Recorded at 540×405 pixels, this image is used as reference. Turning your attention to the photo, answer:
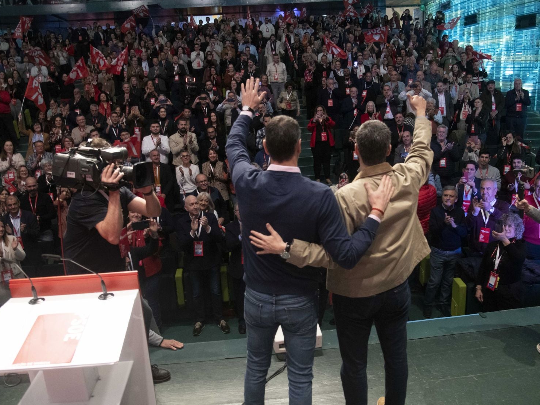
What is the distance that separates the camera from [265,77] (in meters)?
9.08

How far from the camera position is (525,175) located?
6.95m

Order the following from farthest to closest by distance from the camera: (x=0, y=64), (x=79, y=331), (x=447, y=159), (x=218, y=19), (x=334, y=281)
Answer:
(x=218, y=19) > (x=0, y=64) > (x=447, y=159) > (x=334, y=281) > (x=79, y=331)

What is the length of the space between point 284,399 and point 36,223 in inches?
167

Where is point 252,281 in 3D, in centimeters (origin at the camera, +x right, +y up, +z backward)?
(-7, -34, -212)

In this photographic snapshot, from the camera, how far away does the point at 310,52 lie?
11.2m

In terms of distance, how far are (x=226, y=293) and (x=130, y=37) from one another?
9.10 m

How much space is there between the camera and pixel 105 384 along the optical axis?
81.1 inches

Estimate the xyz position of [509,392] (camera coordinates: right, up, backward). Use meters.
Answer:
(1.39, -1.10, -2.85)

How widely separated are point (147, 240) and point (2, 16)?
60.9ft

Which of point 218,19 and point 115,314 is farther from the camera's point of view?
point 218,19

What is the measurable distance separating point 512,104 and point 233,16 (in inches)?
464

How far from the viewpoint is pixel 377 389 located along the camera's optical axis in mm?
2904

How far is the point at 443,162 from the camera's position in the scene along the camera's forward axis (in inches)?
292

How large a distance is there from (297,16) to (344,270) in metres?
18.0

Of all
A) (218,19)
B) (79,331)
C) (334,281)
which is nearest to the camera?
(79,331)

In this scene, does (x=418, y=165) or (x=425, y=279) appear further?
(x=425, y=279)

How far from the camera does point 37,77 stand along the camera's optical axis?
32.7 ft

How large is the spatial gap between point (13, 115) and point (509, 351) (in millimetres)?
9589

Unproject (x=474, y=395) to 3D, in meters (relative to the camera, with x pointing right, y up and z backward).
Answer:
(1.18, -1.11, -2.83)

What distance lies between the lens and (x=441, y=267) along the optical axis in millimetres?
5281

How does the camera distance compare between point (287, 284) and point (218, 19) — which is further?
point (218, 19)

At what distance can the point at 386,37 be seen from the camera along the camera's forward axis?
42.9 ft
